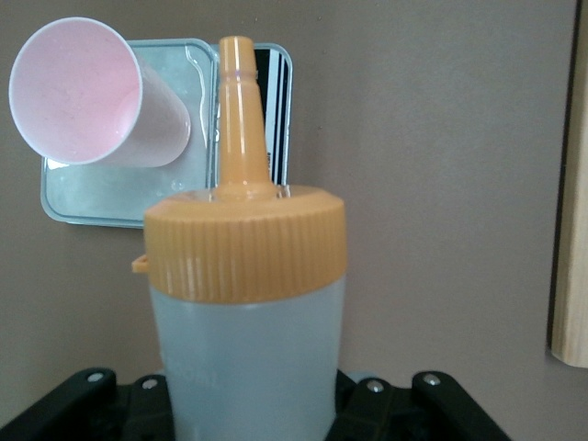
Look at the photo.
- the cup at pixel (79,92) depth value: 22 cm
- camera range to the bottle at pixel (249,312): 7 cm
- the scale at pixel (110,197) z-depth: 28 cm
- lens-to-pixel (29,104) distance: 19 cm
